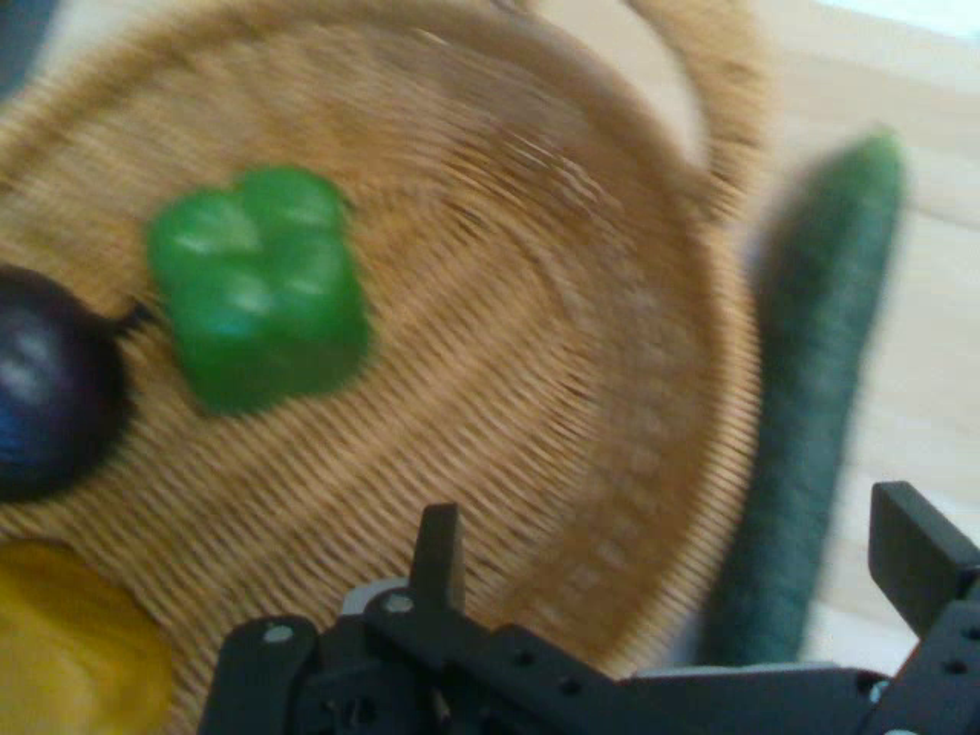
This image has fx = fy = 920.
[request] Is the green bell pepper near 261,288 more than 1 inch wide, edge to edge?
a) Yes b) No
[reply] a
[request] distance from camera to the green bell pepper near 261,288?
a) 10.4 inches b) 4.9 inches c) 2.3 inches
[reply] a
